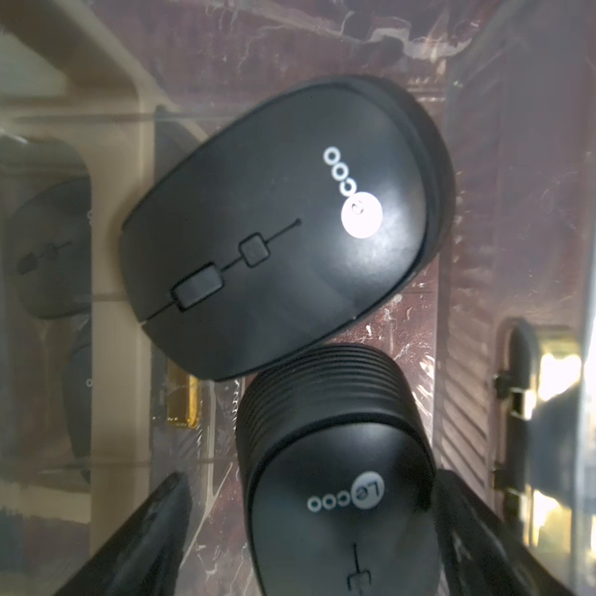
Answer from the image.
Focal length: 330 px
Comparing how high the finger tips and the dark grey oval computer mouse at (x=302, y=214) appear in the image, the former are lower.
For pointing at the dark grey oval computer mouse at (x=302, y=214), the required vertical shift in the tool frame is up.
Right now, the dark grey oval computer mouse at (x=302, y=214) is 7.1 centimetres from the gripper tips.
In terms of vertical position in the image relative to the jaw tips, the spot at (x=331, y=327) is further up.
